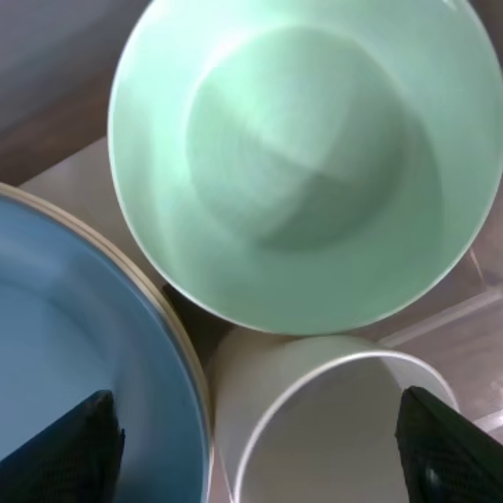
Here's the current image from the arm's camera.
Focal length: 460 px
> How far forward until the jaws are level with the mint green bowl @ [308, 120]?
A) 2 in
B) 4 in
B)
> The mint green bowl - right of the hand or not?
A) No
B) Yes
B)
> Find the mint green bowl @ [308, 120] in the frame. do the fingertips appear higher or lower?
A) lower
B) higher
A)
